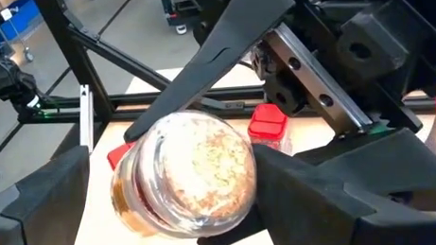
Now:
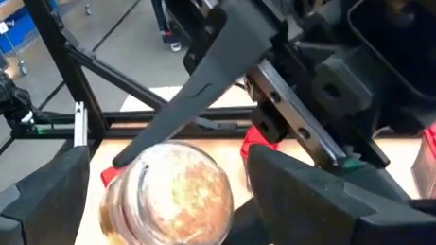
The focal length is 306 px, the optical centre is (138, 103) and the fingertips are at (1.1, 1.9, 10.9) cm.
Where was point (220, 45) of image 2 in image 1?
[236, 7]
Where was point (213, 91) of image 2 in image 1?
[230, 55]
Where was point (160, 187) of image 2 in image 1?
[179, 157]
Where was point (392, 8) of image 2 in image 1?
out of view
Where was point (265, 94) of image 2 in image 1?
[283, 61]
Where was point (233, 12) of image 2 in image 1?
out of view
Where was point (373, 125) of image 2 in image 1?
[403, 87]
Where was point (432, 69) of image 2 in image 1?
out of view
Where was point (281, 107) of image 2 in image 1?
[300, 74]
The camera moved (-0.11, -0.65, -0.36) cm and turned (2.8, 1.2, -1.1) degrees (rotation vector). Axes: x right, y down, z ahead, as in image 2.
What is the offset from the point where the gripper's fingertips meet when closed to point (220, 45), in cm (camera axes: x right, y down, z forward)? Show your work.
Match in image 1: (236, 7)
Lens distortion: small
Corrected for the turn = (236, 7) rotated by (-2.8, -1.2, 1.1) degrees = (229, 26)
Parallax in y = 26 - 45 = -19 px
Pixels from centre = 26 - 103 = -77 px
Depth = (focal length × move down - pixels from centre × move ahead) / parallax = (306 × (-0.65) - (-77) × (-0.36)) / (-19) = (-198.9 - 27.72) / (-19) = -226.62 / (-19) = 11.9 cm
Right of the camera = (x - centre x) × depth / focal length = (220 - 138) × 11.9 / 306 = 3.2 cm
Down from the camera = (y - centre y) × depth / focal length = (45 - 103) × 11.9 / 306 = -2.3 cm
Offset = (right, down, depth) - fingertips = (3.2, -2.3, 11.9) - (1.1, 1.9, 10.9) = (2.1, -4.2, 1.0) cm
If I closed now, would that point be between the fingertips? no
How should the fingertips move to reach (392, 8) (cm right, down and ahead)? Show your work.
Match in image 1: out of view, so can't triangulate
Depth by eye ≈ 10.6 cm
Right of the camera = (x - centre x) × depth / focal length = (392 - 138) × 10.6 / 306 = 8.8 cm
Down from the camera = (y - centre y) × depth / focal length = (8 - 103) × 10.6 / 306 = -3.3 cm
Offset = (right, down, depth) - fingertips = (8.8, -3.3, 10.6) - (1.1, 1.9, 10.9) = (7.7, -5.2, -0.3) cm
If I closed now, would that point be between the fingertips? no
